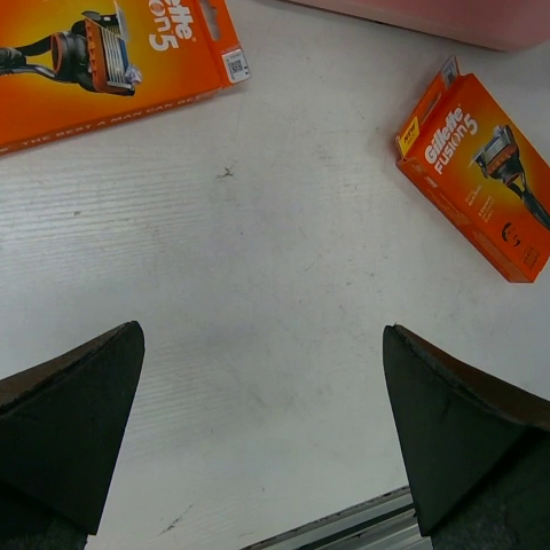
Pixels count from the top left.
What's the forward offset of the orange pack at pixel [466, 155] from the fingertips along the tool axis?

Roughly 0.246 m.

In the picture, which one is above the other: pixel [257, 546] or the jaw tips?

The jaw tips appear above pixel [257, 546] in the picture.

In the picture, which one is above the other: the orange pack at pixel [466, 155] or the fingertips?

The orange pack at pixel [466, 155] appears above the fingertips in the picture.

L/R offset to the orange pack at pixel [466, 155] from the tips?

Roughly 0.162 m right.

